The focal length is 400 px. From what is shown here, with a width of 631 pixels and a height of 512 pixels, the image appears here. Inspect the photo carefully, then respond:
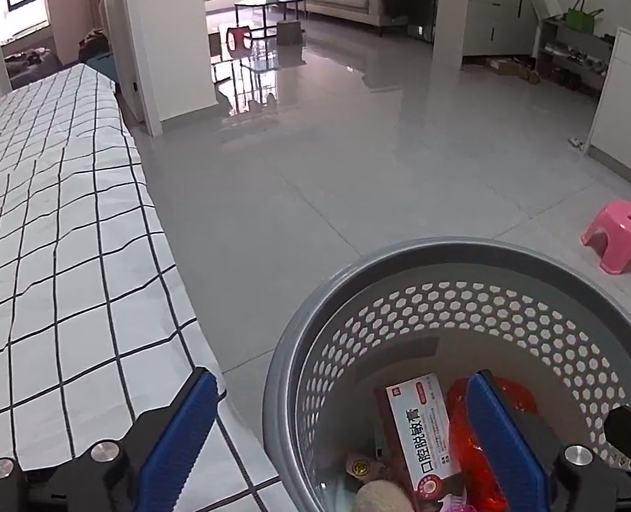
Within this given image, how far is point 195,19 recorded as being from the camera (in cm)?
183.1

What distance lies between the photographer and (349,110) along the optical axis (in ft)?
7.318

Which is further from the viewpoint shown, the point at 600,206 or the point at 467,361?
the point at 600,206

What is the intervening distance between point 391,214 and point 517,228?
1.679ft

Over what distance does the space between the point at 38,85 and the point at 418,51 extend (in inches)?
138.87

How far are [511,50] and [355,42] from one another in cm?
157.0

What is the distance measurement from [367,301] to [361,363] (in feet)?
0.221

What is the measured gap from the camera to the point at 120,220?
277 millimetres

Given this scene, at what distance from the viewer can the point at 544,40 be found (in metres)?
2.922

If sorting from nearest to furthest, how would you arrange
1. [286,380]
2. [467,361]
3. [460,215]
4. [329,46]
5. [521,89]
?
[286,380]
[467,361]
[460,215]
[521,89]
[329,46]

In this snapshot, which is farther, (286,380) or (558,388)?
(558,388)

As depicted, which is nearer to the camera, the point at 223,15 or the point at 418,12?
the point at 418,12

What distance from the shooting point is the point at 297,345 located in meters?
0.216

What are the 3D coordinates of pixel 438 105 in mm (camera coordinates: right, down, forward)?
(776, -982, 2332)

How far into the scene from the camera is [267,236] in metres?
1.397

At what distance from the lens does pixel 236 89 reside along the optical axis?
260.8cm

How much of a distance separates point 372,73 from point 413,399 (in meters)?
2.941

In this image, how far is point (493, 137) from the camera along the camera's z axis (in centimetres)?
200.3

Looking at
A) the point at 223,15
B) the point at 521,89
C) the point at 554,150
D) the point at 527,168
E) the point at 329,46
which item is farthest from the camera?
the point at 223,15

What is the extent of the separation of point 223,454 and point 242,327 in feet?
3.208

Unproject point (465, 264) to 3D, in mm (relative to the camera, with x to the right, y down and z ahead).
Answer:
(115, 6, 288)

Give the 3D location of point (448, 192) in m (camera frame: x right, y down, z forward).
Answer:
(0.559, -0.275, 1.591)

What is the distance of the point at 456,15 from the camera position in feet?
8.851
